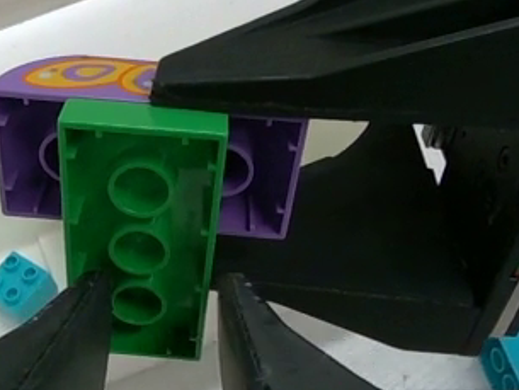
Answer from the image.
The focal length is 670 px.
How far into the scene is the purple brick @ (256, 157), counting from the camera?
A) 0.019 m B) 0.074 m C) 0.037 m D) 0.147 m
D) 0.147 m
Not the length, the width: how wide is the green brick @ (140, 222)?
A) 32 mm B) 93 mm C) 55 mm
A) 32 mm
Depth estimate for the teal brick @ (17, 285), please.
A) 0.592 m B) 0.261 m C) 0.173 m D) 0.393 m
D) 0.393 m
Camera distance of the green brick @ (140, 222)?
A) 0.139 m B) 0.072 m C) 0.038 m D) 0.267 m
A) 0.139 m
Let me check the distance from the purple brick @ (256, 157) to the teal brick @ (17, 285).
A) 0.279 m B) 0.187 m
A) 0.279 m
